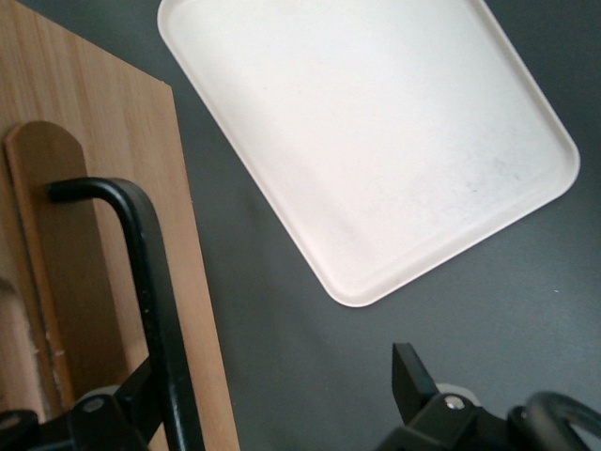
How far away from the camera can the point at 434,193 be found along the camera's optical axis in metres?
0.359

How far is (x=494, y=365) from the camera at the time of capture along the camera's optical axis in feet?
1.219

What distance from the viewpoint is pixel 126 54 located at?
393 mm

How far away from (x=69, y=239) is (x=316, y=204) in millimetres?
266

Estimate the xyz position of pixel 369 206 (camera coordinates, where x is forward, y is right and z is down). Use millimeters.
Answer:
(371, 66, -20)

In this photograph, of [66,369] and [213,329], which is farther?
[213,329]

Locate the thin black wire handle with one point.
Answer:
(155,301)

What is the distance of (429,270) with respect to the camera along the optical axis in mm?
368

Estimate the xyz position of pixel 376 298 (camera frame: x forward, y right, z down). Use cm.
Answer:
(37.9, 7.4, 7.6)

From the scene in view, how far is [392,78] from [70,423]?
355 millimetres

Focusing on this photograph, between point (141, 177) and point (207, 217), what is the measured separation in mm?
202

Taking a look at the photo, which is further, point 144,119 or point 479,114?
point 479,114

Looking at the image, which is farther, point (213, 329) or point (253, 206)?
point (253, 206)

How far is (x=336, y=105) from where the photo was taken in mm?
363

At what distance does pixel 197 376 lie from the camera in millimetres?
214

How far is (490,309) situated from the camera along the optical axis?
0.365 meters

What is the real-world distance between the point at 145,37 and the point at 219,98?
0.107 meters

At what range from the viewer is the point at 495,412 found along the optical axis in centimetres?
37.8
